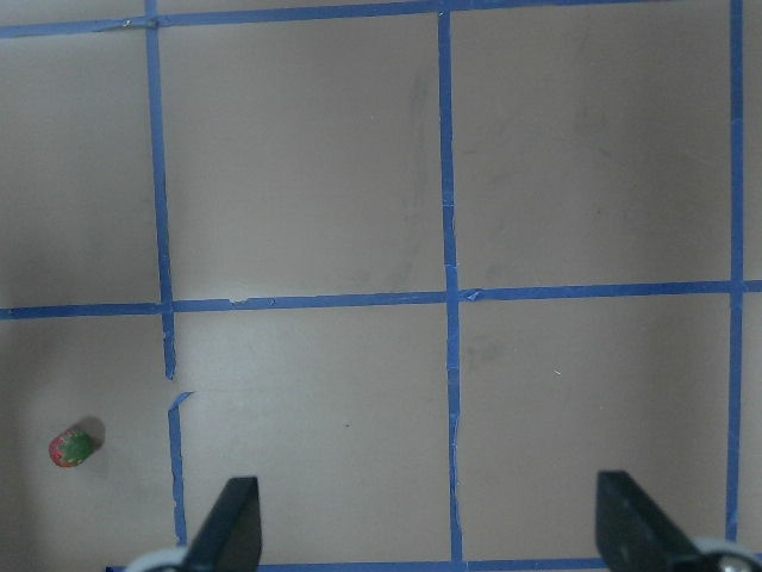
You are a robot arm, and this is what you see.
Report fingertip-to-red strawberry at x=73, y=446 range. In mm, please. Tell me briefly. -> Looks like 422 millimetres.
